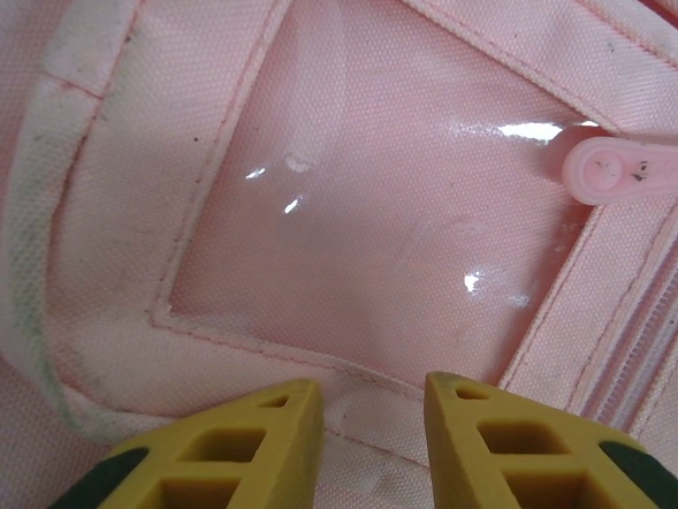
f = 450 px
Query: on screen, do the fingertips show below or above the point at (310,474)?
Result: above
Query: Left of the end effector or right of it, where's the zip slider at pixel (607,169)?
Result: right
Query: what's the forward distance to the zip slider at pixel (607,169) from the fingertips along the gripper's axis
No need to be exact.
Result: about 1 in
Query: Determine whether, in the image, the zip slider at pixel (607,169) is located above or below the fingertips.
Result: above
